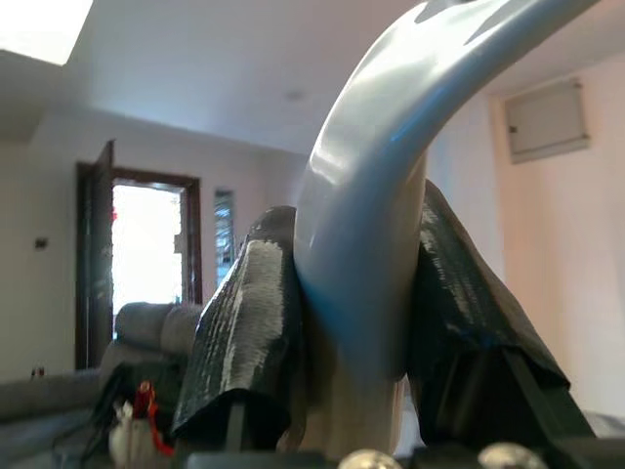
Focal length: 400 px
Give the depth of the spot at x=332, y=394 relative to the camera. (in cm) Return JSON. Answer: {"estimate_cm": 7}
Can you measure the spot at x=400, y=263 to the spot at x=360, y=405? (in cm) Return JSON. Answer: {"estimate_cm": 3}
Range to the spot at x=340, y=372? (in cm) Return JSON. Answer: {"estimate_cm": 7}
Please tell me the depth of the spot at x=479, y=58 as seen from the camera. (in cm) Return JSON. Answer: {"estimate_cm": 6}
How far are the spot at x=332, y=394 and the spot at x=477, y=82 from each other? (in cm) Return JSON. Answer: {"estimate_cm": 6}
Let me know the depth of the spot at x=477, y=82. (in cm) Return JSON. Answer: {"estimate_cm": 6}
